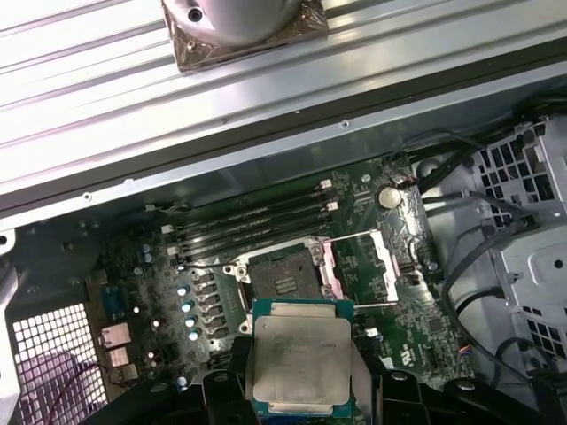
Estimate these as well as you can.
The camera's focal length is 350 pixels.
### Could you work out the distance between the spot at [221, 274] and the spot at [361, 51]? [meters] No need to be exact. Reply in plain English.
Measured in 3D, the distance from the spot at [221, 274] to the spot at [361, 51] is 0.26 m.

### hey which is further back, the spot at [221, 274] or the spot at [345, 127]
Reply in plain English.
Ranking the spot at [221, 274] and the spot at [345, 127] by depth, the farther comes out as the spot at [221, 274].

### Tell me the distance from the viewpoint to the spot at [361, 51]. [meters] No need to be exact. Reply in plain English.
The spot at [361, 51] sits 0.36 m from the camera.

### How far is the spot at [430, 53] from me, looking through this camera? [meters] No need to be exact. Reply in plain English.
The z-distance from the camera to the spot at [430, 53] is 0.35 m.

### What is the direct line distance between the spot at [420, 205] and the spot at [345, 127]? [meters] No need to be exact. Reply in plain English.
As the crow flies, the spot at [420, 205] to the spot at [345, 127] is 0.18 m.

